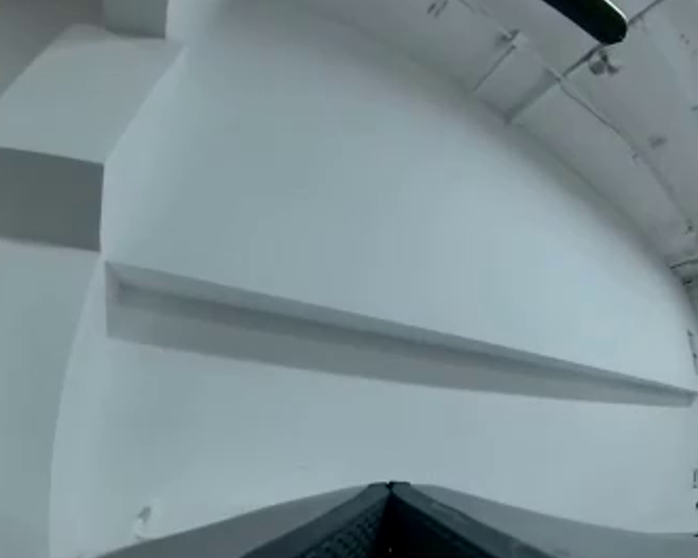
When you look at this picture and think about how far things are from the camera, which would you say is nearer, point <237, 491> or point <644, 220>?
Point <237, 491>
Of point <246, 398> and point <610, 370>, which has the smaller depth?
Point <246, 398>
How far does the camera sit from point <223, 491> (centimetres)?
66.1 cm
How far does the camera sit from point <508, 104> (centimetres)?
167.3 cm
Estimate the camera's range to point <483, 389>. Report lengths in centimetres.
108.8 cm
What's the length of the vector from point <508, 104> to point <246, 398> (centimetres)?
201.0 cm
